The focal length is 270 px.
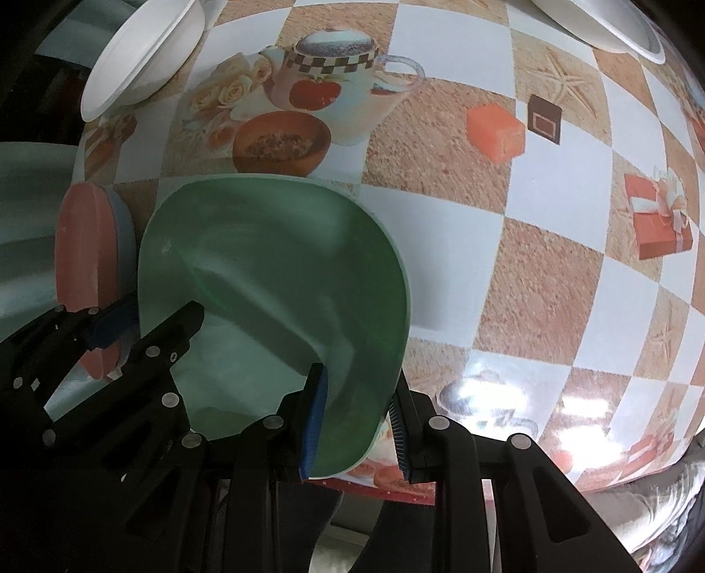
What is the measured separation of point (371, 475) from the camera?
0.475 feet

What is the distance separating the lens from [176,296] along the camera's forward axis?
12.6cm

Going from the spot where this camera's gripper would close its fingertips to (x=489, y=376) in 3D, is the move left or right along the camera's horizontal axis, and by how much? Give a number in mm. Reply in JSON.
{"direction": "right", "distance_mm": 63}

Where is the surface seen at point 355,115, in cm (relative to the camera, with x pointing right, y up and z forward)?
(0.0, 8.2, 10.0)

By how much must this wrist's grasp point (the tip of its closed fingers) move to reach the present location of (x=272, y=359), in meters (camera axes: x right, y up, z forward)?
(-0.042, 0.007, 0.000)

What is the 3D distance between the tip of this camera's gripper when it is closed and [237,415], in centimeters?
7.1

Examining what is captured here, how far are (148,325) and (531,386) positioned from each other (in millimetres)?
207

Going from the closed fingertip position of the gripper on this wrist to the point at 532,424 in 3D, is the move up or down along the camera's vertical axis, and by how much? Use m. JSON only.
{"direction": "down", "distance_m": 0.032}

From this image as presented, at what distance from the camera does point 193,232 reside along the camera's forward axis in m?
0.114

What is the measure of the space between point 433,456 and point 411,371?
0.060 metres

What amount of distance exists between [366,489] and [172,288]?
6.76 inches

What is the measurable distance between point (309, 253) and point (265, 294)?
2.9 cm

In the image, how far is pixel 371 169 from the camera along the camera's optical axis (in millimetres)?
105

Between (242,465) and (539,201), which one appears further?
(539,201)

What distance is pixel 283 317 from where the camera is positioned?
0.123 meters

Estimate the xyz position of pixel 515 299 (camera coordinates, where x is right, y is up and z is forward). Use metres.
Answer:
(0.071, 0.001, 0.105)

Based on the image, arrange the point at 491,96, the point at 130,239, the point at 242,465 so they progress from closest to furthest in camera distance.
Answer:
the point at 242,465 < the point at 491,96 < the point at 130,239

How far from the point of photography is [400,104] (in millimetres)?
95

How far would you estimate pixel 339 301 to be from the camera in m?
0.115

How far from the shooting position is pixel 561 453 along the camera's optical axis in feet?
0.384

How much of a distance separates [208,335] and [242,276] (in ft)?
0.130

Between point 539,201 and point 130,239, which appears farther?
point 130,239

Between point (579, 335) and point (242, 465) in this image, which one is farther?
point (579, 335)

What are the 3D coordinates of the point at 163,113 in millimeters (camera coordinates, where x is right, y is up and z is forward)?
(-127, 124, 113)

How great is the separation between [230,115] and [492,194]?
135 millimetres

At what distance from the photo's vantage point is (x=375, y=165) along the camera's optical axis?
104mm

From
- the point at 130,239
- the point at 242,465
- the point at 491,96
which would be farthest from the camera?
the point at 130,239
